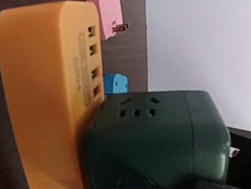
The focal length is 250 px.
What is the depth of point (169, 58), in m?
0.557
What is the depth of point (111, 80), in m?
0.293
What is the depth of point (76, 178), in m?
0.106
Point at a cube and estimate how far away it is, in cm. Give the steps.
Position in the image: (156, 137)
Opposite edges: (83, 152), (228, 129)
Apparent size = sqrt((228 - 83)^2 + (152 - 129)^2) = 147 px
Physical size ≈ 5.5 cm
Distance from the camera = focal length * physical size / apparent size = 250 * 5.5 / 147 = 9.4 cm
